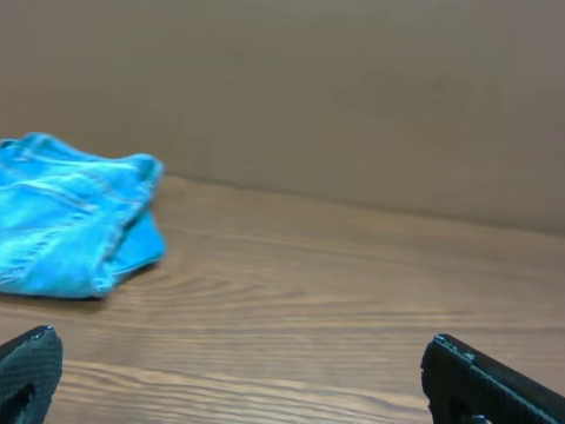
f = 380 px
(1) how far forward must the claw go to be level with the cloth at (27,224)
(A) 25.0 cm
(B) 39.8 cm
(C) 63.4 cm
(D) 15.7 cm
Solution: (A) 25.0 cm
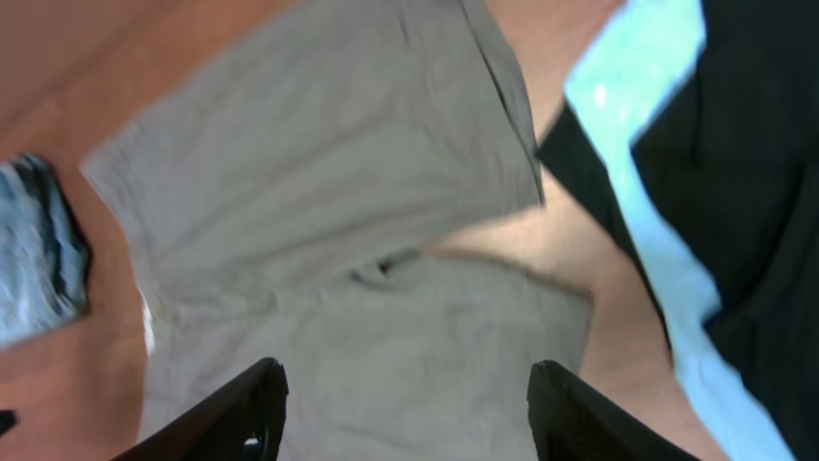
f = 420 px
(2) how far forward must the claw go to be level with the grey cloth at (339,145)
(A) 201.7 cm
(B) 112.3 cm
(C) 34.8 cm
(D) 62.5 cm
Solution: (C) 34.8 cm
